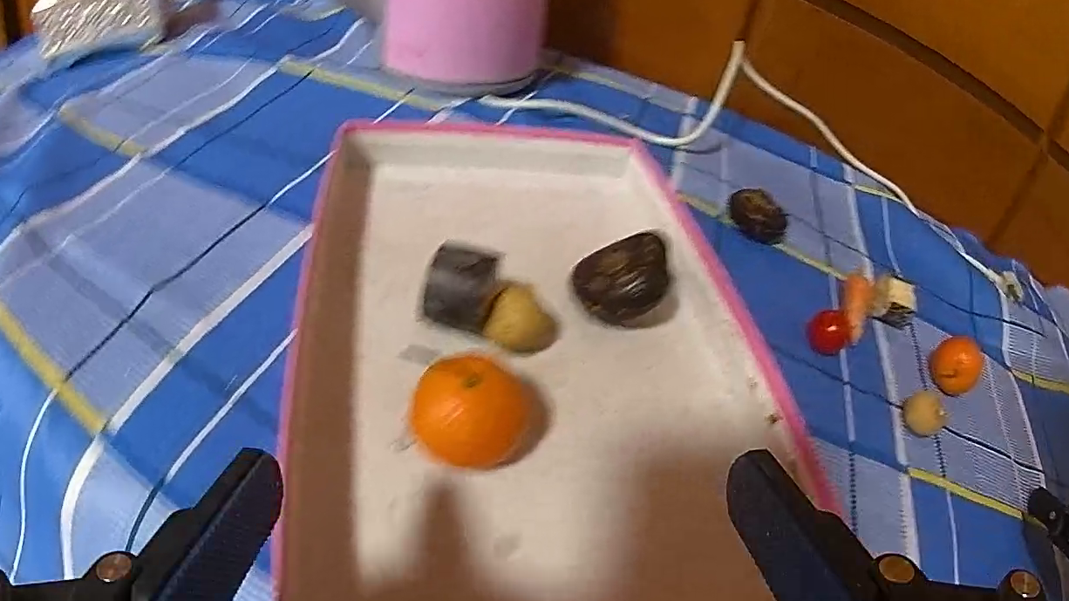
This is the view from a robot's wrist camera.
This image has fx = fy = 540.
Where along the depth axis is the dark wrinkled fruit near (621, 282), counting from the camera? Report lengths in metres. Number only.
0.233
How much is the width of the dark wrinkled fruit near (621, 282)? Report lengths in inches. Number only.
1.7
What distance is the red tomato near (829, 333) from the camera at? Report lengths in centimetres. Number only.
26.4
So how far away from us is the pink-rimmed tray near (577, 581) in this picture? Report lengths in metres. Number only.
0.162
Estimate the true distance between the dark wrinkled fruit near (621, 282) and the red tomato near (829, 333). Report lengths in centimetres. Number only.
14.0
